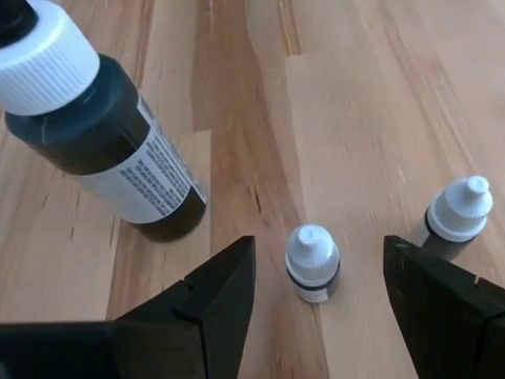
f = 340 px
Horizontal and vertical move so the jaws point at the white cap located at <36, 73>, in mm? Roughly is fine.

69 mm left / 54 mm up

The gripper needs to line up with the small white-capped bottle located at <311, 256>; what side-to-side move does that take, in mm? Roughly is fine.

4 mm left

